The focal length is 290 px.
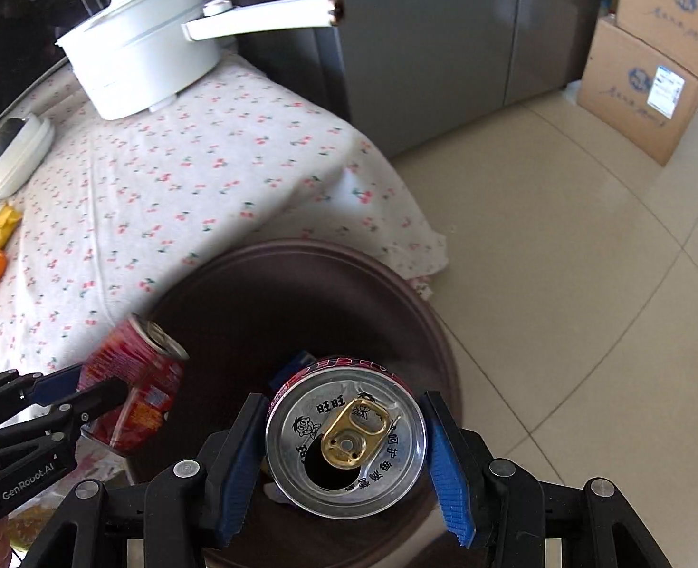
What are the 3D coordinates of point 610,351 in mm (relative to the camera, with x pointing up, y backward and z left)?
(-105, -439, -438)

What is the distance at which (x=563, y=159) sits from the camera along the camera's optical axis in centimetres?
64.3

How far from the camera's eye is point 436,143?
680mm

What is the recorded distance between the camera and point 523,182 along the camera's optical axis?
0.61m

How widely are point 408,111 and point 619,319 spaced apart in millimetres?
531

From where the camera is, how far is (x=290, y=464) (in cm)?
9.3

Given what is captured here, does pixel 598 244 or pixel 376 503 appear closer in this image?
pixel 376 503

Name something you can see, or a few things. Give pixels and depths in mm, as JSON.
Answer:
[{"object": "round dark-brown plastic waste bin", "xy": [439, 347], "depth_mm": 217}]

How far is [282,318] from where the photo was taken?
1.143 ft

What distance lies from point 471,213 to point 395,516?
527 millimetres

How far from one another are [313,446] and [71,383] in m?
0.19

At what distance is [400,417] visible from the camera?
0.10 m

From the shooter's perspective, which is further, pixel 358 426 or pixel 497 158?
pixel 497 158

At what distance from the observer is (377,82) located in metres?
0.48

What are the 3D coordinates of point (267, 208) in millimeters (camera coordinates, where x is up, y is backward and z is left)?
(61, -263, 65)

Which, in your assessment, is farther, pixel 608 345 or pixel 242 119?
pixel 608 345

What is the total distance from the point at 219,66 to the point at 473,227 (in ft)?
1.67

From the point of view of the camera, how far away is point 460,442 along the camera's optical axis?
3.25 inches
